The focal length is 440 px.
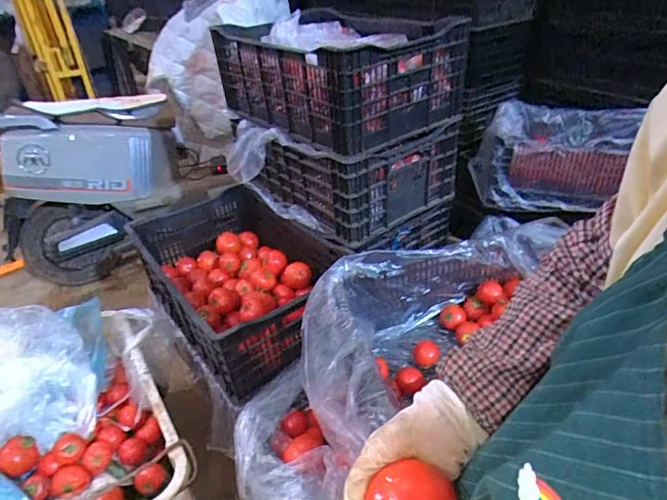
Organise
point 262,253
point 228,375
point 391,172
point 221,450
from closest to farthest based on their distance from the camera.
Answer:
point 228,375, point 391,172, point 221,450, point 262,253

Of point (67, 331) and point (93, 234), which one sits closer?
point (67, 331)

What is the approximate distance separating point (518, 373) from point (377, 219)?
77.7 centimetres

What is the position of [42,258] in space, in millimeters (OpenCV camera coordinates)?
(-1192, 33, 1802)

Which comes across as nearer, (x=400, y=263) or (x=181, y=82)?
(x=400, y=263)

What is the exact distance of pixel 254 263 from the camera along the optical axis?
4.178ft

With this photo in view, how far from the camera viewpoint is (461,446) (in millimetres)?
362

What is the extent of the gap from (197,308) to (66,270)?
3.705 feet

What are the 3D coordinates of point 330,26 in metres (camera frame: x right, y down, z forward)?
(-0.007, -0.513, 1.009)

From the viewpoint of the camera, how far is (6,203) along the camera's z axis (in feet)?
5.388

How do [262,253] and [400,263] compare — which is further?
[262,253]

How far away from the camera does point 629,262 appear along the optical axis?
28.6 cm

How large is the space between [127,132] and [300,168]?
83.5cm

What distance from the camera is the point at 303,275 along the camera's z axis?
4.029 feet

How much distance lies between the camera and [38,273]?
1.973 meters

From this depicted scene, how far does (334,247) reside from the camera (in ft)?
3.796

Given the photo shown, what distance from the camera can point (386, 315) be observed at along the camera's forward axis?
1.105 meters

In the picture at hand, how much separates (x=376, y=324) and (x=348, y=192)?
0.343m

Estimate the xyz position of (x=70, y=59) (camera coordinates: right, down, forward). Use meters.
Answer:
(-1.015, -0.734, 1.696)

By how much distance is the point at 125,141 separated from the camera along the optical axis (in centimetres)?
159.8

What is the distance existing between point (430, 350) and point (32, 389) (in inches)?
37.09

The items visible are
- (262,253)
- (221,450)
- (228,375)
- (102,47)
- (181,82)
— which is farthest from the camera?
(102,47)

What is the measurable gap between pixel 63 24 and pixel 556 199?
1907mm
